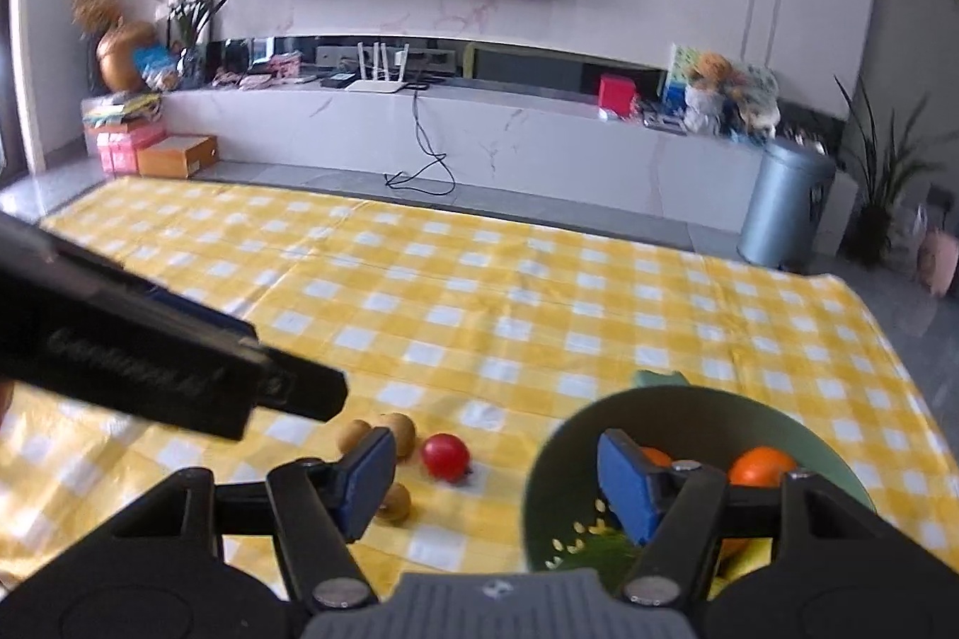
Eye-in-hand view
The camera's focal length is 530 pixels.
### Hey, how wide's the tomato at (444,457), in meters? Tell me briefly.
Width-wise, the tomato at (444,457) comes in at 0.030m.

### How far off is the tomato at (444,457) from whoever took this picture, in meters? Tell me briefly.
Seen from the camera, the tomato at (444,457) lies at a depth of 0.315m.

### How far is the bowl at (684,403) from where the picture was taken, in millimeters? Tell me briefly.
Seen from the camera, the bowl at (684,403) lies at a depth of 294mm.

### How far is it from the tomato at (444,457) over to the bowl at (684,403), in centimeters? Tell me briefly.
Measured in 3D, the distance from the tomato at (444,457) to the bowl at (684,403) is 14.7cm.

